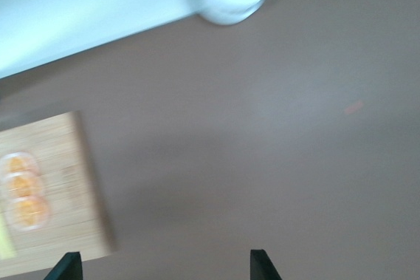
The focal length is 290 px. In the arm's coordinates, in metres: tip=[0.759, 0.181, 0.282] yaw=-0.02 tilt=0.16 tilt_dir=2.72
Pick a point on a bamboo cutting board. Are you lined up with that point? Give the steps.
Bamboo cutting board: pixel (65, 203)
Going straight down, the gripper lands at: (204, 179)
Error right in the image ≈ -0.222 m
Error up in the image ≈ -0.039 m
Image right, in the arm's axes = (cos(yaw), sin(yaw)) = (cos(-0.02), sin(-0.02)) = (1.000, -0.020)
Image up, in the arm's axes = (-sin(yaw), cos(yaw)) = (0.020, 1.000)
Move = error right * image right + error up * image up = -0.222 * (1.000, -0.020) + (-0.039) * (0.020, 1.000) = (-0.223, -0.035) m
New position = tip + move = (0.759, 0.181) + (-0.223, -0.035) = (0.536, 0.146) m
Distance to move = sqrt((-0.223)^2 + (-0.035)^2) = 0.226 m
Lined up (within 0.02 m)? 0.226 >= 0.02, so no
